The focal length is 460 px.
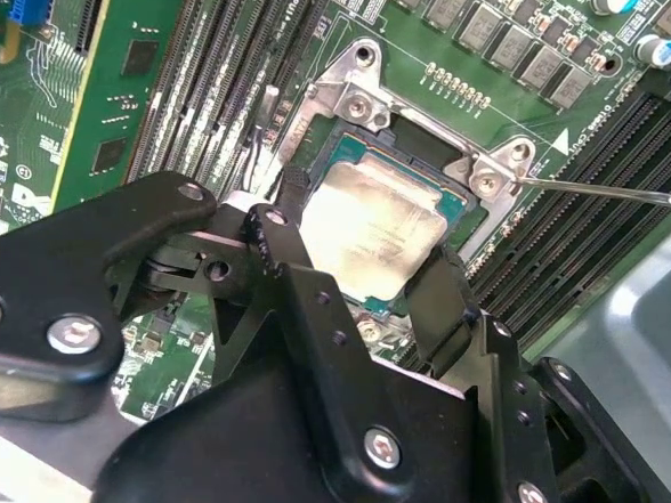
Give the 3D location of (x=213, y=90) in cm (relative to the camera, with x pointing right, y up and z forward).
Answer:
(-3.6, 4.7, 13.4)

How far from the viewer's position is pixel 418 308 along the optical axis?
0.142 m

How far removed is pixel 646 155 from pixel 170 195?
137 mm

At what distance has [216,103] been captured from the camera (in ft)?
0.445

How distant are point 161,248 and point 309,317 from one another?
0.037 meters

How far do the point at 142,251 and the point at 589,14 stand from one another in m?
0.127

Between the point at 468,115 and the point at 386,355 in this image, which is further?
the point at 386,355

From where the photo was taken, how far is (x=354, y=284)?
0.509ft

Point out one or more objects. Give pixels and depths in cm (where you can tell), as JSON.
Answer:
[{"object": "cpu", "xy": [373, 230], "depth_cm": 14.3}, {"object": "thin wire locking lever", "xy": [613, 193]}, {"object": "green memory card", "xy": [122, 110], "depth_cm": 12.3}]

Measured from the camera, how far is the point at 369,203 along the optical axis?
14.0 centimetres

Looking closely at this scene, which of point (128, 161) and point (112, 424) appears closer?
point (112, 424)

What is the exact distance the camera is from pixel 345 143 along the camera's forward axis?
137 mm

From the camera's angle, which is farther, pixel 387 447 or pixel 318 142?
pixel 318 142

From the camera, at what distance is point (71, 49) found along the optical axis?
13.2 centimetres

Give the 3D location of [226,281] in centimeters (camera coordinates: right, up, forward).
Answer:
(-2.5, -0.7, 10.5)

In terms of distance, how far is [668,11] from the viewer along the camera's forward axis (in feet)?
0.386

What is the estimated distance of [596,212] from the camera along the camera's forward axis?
0.148 meters

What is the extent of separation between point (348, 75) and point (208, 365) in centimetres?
13.3
